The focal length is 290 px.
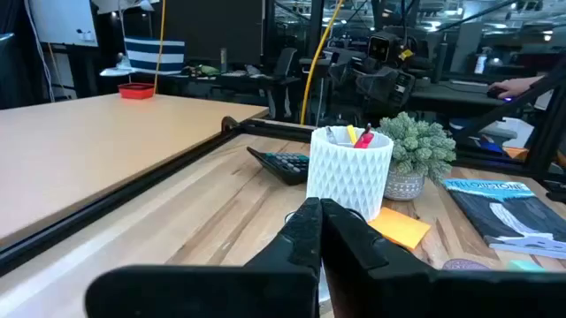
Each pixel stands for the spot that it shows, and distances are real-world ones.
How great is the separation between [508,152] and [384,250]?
86.9 centimetres

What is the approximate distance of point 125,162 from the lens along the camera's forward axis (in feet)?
1.95

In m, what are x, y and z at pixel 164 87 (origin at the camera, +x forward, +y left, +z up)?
(2.452, 1.045, 0.646)

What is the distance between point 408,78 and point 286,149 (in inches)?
12.75

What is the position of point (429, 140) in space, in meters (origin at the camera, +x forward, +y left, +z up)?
(0.458, -0.231, 0.035)

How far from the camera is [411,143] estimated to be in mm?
449

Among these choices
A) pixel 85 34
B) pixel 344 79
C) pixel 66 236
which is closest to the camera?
pixel 66 236

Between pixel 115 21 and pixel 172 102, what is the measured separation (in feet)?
11.03

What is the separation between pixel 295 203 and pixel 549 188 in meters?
0.55

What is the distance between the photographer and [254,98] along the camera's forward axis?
8.946 feet

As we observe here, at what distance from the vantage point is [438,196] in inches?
21.01

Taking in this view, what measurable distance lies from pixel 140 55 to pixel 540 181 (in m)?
2.66

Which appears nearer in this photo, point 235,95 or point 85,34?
point 235,95

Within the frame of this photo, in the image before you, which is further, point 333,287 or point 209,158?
point 209,158

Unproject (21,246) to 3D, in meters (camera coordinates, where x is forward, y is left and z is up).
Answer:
(0.316, 0.294, -0.095)

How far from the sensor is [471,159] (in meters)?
0.70

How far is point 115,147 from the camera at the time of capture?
667mm

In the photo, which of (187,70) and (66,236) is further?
(187,70)

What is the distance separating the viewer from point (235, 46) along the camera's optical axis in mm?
2952

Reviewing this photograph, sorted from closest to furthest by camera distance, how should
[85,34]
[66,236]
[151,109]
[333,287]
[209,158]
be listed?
1. [333,287]
2. [66,236]
3. [209,158]
4. [151,109]
5. [85,34]

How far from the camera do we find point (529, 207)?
49.5cm

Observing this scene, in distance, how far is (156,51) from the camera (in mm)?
2298

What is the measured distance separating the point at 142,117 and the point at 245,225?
0.75 m
